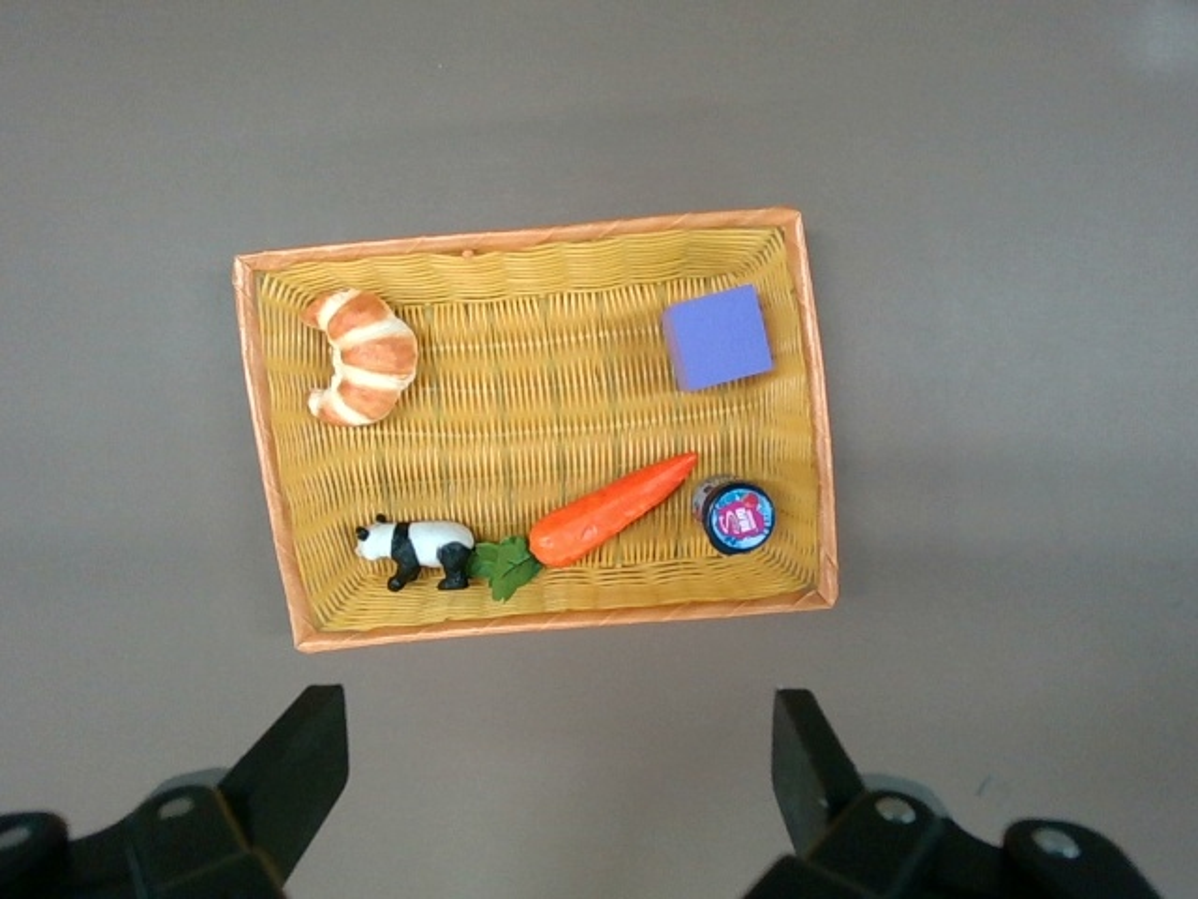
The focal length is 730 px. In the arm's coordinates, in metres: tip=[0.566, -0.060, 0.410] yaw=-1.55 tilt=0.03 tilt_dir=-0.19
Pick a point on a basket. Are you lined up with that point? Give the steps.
Basket: at (543, 394)
Spot straight below the gripper: (589, 511)
Gap right in the image ≈ -0.035 m
Gap up in the image ≈ 0.088 m
Image right, in the arm's axes = (cos(yaw), sin(yaw)) = (cos(-1.55), sin(-1.55)) = (0.021, -1.000)
Image up, in the arm's axes = (-sin(yaw), cos(yaw)) = (1.000, 0.021)
Move = gap right × image right + gap up × image up = -0.035 × (0.021, -1.000) + 0.088 × (1.000, 0.021) = (0.087, 0.037) m
Target = tip + move = (0.566, -0.060) + (0.087, 0.037) = (0.653, -0.023) m
Distance to move = √(0.087² + 0.037²) = 0.095 m
Lined up (within 0.02 m)? 0.095 ≥ 0.02, so no
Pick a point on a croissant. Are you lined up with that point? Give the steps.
Croissant: at (371, 341)
Spot straight below the gripper: (589, 511)
Gap right in the image ≈ -0.152 m
Gap up in the image ≈ 0.125 m
Image right, in the arm's axes = (cos(yaw), sin(yaw)) = (cos(-1.55), sin(-1.55)) = (0.021, -1.000)
Image up, in the arm's axes = (-sin(yaw), cos(yaw)) = (1.000, 0.021)
Move = gap right × image right + gap up × image up = -0.152 × (0.021, -1.000) + 0.125 × (1.000, 0.021) = (0.122, 0.155) m
Target = tip + move = (0.566, -0.060) + (0.122, 0.155) = (0.688, 0.095) m
Distance to move = √(0.122² + 0.155²) = 0.197 m
Lined up (within 0.02 m)? 0.197 ≥ 0.02, so no
